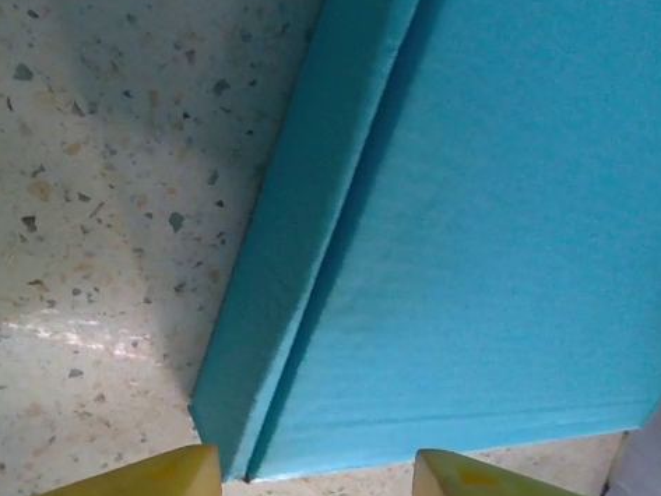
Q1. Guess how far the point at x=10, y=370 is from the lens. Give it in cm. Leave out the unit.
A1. 10.6

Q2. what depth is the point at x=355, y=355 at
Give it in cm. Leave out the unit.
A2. 11.5

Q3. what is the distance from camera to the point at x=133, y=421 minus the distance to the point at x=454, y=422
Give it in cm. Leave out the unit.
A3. -2.1

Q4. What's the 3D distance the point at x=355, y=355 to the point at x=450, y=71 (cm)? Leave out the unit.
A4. 5.9

